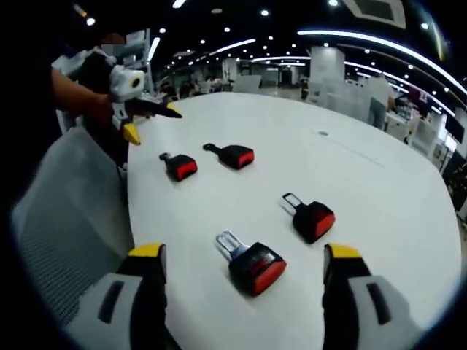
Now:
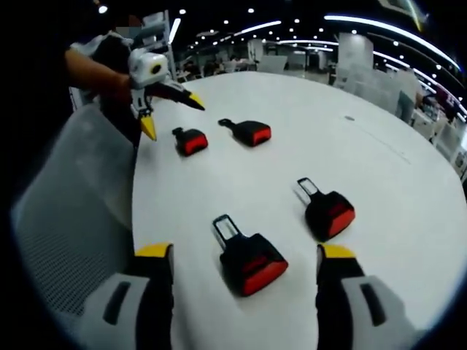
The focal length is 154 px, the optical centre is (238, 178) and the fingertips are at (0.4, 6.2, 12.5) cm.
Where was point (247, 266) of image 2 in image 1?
[254, 268]
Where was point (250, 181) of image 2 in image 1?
[241, 200]
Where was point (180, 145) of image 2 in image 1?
[170, 170]
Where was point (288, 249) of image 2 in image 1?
[283, 253]
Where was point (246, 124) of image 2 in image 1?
[231, 148]
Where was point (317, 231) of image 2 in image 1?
[305, 235]
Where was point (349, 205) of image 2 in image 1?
[329, 211]
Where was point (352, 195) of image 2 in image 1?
[331, 202]
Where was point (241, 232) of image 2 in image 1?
[242, 244]
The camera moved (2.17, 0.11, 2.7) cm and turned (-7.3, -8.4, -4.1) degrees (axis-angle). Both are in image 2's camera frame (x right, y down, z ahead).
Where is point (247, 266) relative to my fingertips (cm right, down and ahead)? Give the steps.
In image 1: (254, 268)
Lens distortion: significant, but it mostly cancels in the depth
Without the rotation = (254, 268) rotated by (7.3, 8.4, 4.1) degrees = (270, 247)
Parallax in x = 270 - 247 = 23 px
Pixels from centre = 270 - 238 = 32 px
Depth = (focal length * move right - pixels from centre * move ahead) / parallax = (154 * 2.17 - 32 * 2.7) / 23 = (334.18 - 86.4) / 23 = 247.78 / 23 = 10.8 cm
Right of the camera ~ 0.7 cm
Down from the camera ~ 6.9 cm
Offset = (right, down, depth) - fingertips = (0.7, 6.9, 10.8) - (0.4, 6.2, 12.5) = (0.3, 0.7, -1.7) cm
Would the fingertips close on that exact spot? yes
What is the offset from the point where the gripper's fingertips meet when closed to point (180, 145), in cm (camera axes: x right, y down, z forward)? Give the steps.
In image 1: (170, 170)
Lens distortion: small
Without the rotation = (170, 170) rotated by (7.3, 8.4, 4.1) degrees = (196, 147)
Parallax in x = 196 - 180 = 16 px
Pixels from centre = 196 - 238 = -42 px
Depth = (focal length * move right - pixels from centre * move ahead) / parallax = (154 * 2.17 - (-42) * 2.7) / 16 = (334.18 - (-113.4)) / 16 = 447.58 / 16 = 28.0 cm
Right of the camera ~ -11.2 cm
Down from the camera ~ -6.4 cm
Offset = (right, down, depth) - fingertips = (-11.2, -6.4, 28.0) - (0.4, 6.2, 12.5) = (-11.6, -12.6, 15.5) cm
Would the fingertips close on that exact spot? no
